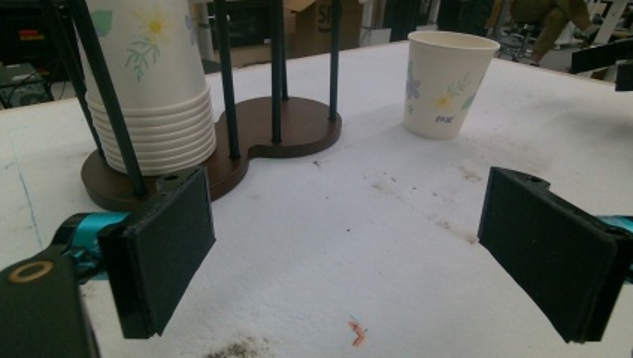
Guess how far the cup near column 447, row 84 is from the lens. Answer in a sentence.
Answer: I'd estimate 26.5cm.
Next: overall length of the cup near column 447, row 84. Tell me briefly.
Answer: Looks like 10.2cm.
What would you say the width of the cup near column 447, row 84 is? Tell me briefly.
Answer: Somewhere near 6.0cm.
